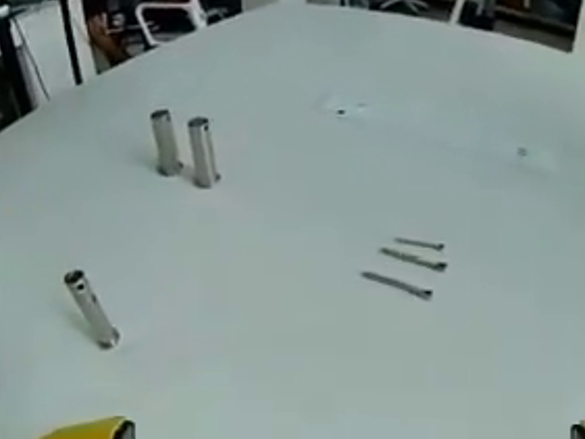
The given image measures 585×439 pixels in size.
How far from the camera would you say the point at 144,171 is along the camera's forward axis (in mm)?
447

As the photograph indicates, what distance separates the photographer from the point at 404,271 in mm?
318

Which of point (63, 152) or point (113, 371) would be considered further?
point (63, 152)

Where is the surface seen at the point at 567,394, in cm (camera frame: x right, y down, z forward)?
(17.1, 10.9, 22.3)

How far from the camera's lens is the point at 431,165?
0.43 metres

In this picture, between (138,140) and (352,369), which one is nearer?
(352,369)

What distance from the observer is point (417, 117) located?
51.6 centimetres

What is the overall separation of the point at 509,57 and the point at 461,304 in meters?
0.64

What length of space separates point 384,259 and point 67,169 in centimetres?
36.9

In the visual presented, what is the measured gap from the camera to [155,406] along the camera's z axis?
0.24m

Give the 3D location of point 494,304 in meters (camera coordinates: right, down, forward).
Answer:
(0.142, 0.060, 0.286)

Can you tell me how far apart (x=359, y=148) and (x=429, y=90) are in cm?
20.3

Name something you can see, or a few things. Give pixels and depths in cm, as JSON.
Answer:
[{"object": "cotter pins", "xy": [413, 263], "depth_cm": 32.4}]

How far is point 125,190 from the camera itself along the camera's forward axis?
0.42m

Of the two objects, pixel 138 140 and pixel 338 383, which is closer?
pixel 338 383

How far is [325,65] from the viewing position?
2.200ft

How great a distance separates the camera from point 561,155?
1.459ft

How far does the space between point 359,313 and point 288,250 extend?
0.08 m
